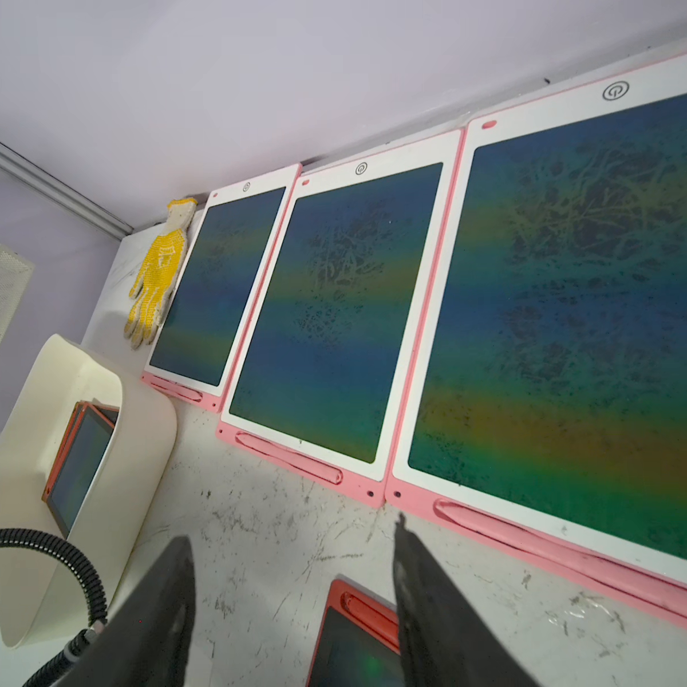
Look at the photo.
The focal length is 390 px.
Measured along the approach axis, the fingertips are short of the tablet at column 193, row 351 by 348 millimetres.
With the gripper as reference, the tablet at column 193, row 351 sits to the left.
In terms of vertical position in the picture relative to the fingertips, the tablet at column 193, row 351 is further up.
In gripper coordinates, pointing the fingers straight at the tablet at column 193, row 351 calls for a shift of 118 millimetres to the left and 137 millimetres down.
